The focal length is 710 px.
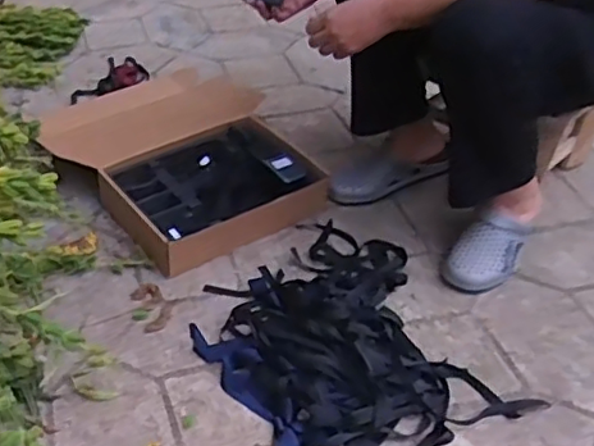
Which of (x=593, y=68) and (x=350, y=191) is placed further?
(x=350, y=191)

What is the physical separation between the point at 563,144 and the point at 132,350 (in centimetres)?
83.9

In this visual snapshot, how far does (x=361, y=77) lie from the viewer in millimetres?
1233

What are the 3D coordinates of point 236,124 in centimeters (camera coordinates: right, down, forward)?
(-11.9, -18.7, 137.0)

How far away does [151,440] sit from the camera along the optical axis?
93.8cm

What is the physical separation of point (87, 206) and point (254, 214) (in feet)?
1.02

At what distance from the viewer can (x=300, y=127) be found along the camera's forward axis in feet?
4.88

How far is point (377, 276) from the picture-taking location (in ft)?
3.90

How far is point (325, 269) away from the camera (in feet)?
3.95

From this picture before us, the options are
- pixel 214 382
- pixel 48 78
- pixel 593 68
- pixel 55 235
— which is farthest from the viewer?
pixel 48 78

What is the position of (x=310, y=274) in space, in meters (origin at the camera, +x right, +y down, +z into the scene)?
(0.019, 0.086, 1.195)

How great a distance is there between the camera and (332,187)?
1359 millimetres

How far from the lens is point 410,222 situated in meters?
1.31

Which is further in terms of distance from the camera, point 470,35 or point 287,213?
point 287,213

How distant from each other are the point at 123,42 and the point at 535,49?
105.8 cm

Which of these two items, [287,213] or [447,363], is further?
[287,213]

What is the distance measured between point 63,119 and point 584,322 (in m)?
1.02

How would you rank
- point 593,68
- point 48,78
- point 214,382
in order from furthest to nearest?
point 48,78 → point 593,68 → point 214,382

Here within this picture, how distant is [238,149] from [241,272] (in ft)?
0.87

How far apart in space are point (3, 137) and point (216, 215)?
1.245 feet

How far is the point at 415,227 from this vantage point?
1.29 meters

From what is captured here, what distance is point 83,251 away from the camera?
119.3cm

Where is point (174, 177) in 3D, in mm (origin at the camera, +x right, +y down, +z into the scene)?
(-223, -83, 1279)
